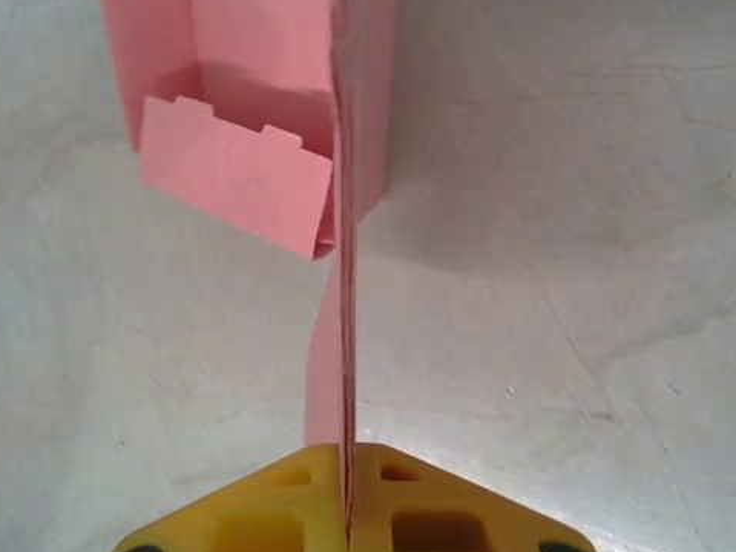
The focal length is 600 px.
- depth of the surface at column 270, row 39 (inches): 9.3
- the surface at column 131, row 336/the surface at column 482, row 239 farther from lens: surface at column 131, row 336
- the surface at column 482, row 239 to the surface at column 270, row 39 dist (inches): 4.6
